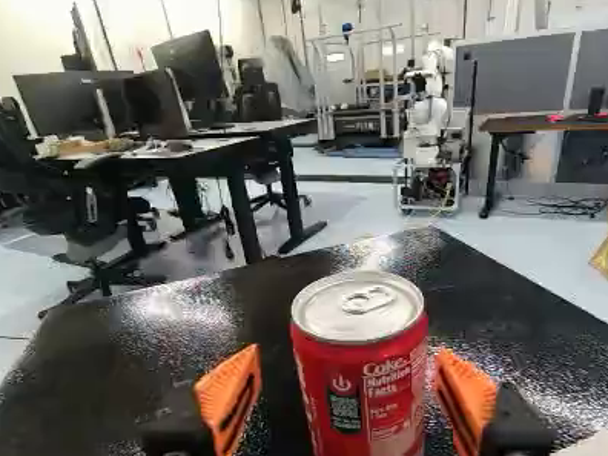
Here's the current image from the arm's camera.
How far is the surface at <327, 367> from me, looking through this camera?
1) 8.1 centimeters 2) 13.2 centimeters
2)

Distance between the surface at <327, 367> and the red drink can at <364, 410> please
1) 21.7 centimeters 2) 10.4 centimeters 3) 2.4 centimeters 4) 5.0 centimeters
3)

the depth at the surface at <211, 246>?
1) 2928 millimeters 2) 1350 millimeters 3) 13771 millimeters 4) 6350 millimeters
1)

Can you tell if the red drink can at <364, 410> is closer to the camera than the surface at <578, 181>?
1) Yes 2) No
1)

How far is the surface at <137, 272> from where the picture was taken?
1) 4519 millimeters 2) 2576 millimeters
2)

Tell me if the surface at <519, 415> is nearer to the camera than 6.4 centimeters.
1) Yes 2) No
2)

